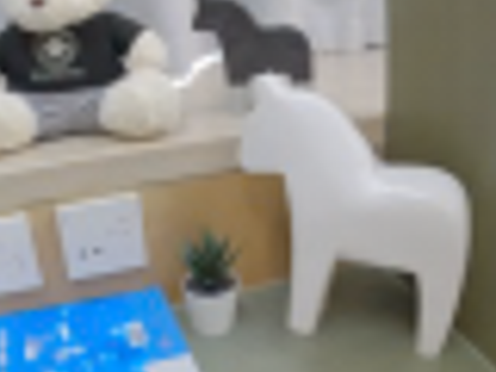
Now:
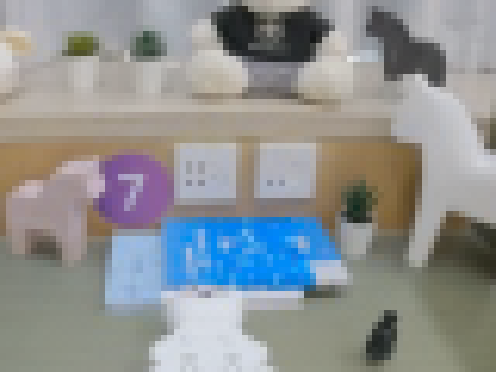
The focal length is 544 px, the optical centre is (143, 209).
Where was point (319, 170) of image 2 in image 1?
[147, 227]
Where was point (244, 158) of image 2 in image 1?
[41, 229]
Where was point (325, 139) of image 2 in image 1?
[148, 185]
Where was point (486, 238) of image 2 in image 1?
[397, 268]
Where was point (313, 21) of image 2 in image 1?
[113, 26]
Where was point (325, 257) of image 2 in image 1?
[167, 352]
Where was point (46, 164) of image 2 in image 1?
out of view
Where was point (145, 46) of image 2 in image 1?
out of view
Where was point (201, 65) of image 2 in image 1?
out of view
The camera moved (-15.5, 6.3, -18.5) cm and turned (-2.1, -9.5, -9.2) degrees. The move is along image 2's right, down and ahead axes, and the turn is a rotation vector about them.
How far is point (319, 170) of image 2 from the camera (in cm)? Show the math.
In image 1: (147, 227)
Lens distortion: too large to triangulate
Estimated depth ≈ 76.4 cm
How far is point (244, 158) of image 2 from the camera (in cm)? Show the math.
In image 1: (41, 229)
Lens distortion: small
With the camera's turn undone = (41, 229) rotated by (2.1, 9.5, 9.2) degrees = (132, 200)
Parallax in x = 132 - 244 = -112 px
Pixels from centre = 132 - 143 = -11 px
Depth = (focal length · move right - pixels from centre · move ahead) / parallax = (544 · (-15.5) - (-11) · (-18.5)) / (-112) = (-8432 - 203.5) / (-112) = -8635.5 / (-112) = 77.1 cm
